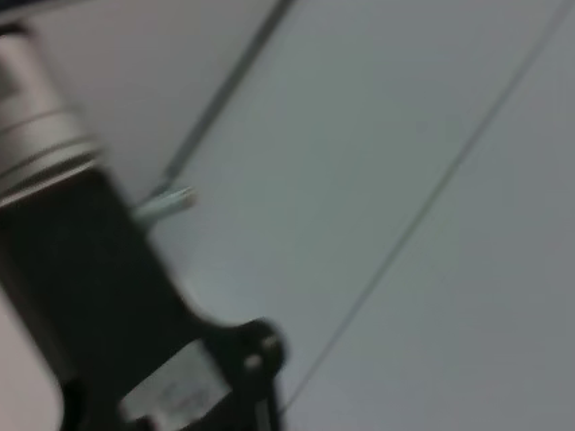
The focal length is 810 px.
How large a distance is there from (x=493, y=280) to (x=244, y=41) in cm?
26.3

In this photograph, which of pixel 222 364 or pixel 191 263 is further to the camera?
pixel 191 263

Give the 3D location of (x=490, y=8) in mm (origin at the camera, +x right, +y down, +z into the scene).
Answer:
(125, -127, 497)

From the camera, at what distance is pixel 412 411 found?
1.650ft

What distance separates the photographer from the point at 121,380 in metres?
0.160

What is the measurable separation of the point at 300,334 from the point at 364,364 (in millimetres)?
55

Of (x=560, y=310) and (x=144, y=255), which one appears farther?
(x=560, y=310)

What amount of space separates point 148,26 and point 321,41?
0.405 ft

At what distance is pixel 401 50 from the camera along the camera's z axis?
0.535 metres

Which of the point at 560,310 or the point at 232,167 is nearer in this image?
the point at 560,310

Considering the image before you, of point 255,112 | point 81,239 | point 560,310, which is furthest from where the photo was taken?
point 255,112

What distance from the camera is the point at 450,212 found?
503 millimetres

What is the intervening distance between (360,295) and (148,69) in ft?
0.702

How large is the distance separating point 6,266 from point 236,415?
0.186ft

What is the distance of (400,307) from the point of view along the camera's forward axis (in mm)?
517

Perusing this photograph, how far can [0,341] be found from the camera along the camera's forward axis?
1.259ft

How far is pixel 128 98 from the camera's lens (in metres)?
0.573

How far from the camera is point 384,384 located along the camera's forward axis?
1.702ft

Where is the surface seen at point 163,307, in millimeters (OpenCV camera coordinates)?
(-25, 19, 166)

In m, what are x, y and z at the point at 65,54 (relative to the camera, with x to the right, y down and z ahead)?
(-0.139, -0.101, 0.510)

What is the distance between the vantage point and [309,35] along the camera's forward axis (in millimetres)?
592

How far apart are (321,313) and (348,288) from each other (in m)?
0.027

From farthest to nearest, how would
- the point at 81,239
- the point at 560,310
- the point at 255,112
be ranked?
the point at 255,112 > the point at 560,310 > the point at 81,239
